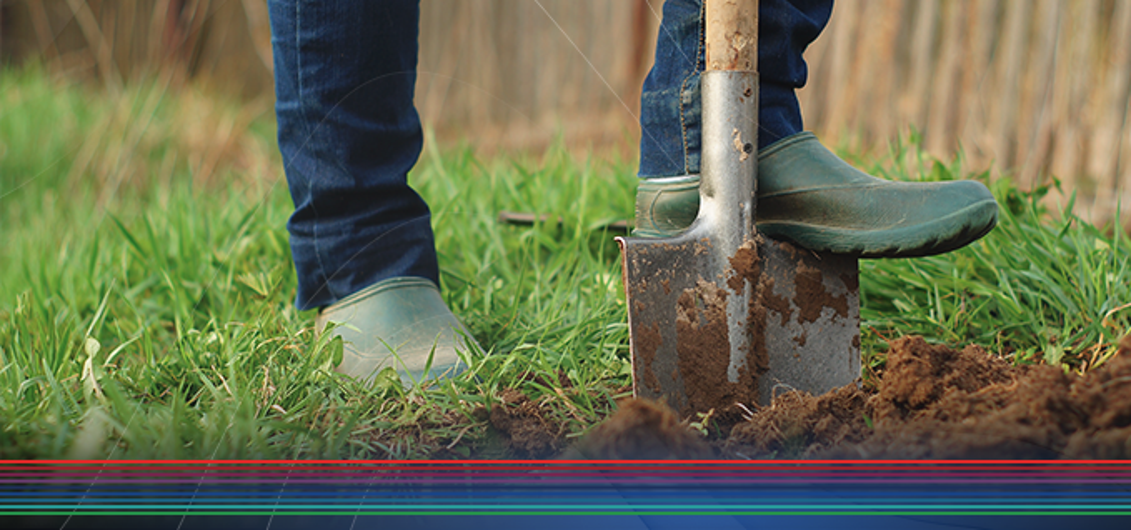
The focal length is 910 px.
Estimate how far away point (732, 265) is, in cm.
74.3
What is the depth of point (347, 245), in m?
0.86
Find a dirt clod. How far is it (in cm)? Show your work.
Pixel: (642, 435)
Edge pixels: (567, 454), (698, 435)
Apparent span = sqrt((698 - 567)**2 + (454 - 435)**2) = 132 px
Physical span ~ 9.2 cm
Distance = focal length * physical span / apparent span = 910 * 9.2 / 132 = 63.4 cm
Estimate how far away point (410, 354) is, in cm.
82.4
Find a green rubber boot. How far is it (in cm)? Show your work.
Pixel: (835, 205)
Edge pixels: (638, 192), (995, 215)
Apparent span = sqrt((995 - 638)**2 + (215 - 192)**2) = 358 px
Physical span ~ 29.2 cm
Distance = focal length * physical span / apparent span = 910 * 29.2 / 358 = 74.2 cm
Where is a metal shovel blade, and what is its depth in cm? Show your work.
Pixel: (703, 270)
Edge pixels: (680, 410), (737, 70)
Apparent span = sqrt((737 - 680)**2 + (410 - 70)**2) = 345 px
Physical span ~ 27.9 cm
Distance = focal length * physical span / apparent span = 910 * 27.9 / 345 = 73.6 cm
